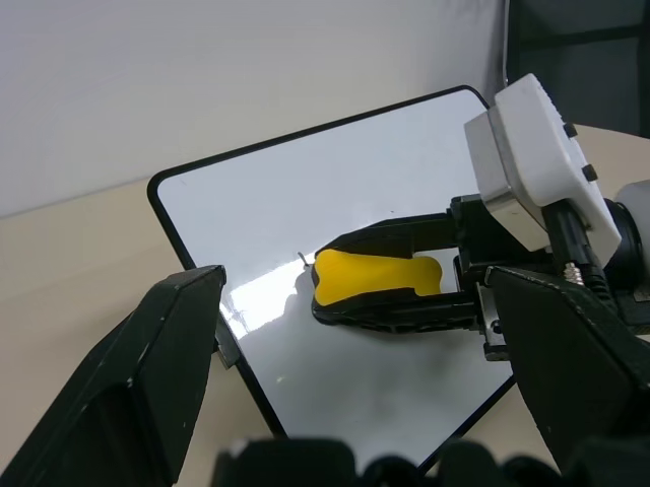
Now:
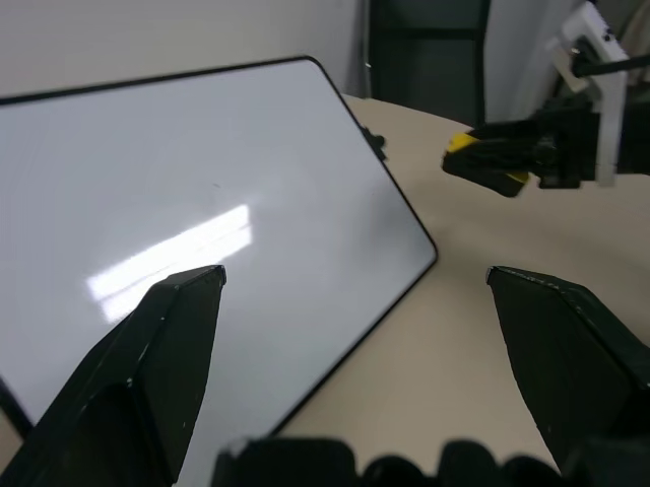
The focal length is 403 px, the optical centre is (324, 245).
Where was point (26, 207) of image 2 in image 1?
[267, 246]
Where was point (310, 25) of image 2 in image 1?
[448, 48]
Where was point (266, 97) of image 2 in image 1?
[441, 134]
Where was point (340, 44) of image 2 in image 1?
[478, 61]
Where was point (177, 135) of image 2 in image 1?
[370, 177]
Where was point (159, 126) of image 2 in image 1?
[356, 170]
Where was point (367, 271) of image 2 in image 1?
hidden
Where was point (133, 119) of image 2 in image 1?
[336, 166]
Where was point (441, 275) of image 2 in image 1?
hidden
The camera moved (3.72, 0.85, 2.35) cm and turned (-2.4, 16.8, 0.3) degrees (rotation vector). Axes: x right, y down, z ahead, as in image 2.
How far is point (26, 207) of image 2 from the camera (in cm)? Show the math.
In image 1: (267, 246)
Lens distortion: small
With the camera's turn undone = (267, 246) rotated by (2.4, -16.8, -0.3) degrees = (137, 229)
Disparity in x = 137 - 26 = 111 px
Pixels from centre = 137 - 324 = -187 px
Depth = (focal length * move right - pixels from centre * move ahead) / disparity = (403 * 3.72 - (-187) * 2.35) / 111 = (1499.16 - (-439.45)) / 111 = 1938.61 / 111 = 17.5 cm
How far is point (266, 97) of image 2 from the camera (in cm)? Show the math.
In image 1: (441, 134)
Lens distortion: small
With the camera's turn undone = (441, 134) rotated by (2.4, -16.8, -0.3) degrees = (320, 120)
Disparity in x = 320 - 266 = 54 px
Pixels from centre = 320 - 324 = -4 px
Depth = (focal length * move right - pixels from centre * move ahead) / disparity = (403 * 3.72 - (-4) * 2.35) / 54 = (1499.16 - (-9.4)) / 54 = 1508.56 / 54 = 27.9 cm
